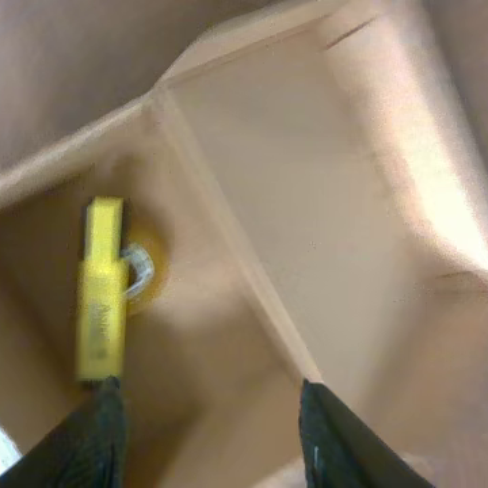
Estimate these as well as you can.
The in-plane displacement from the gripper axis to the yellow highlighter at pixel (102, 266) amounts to 6.6 centimeters to the left and 4.8 centimeters down.
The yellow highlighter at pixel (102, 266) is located 17.6 centimeters from the end effector's fingertips.
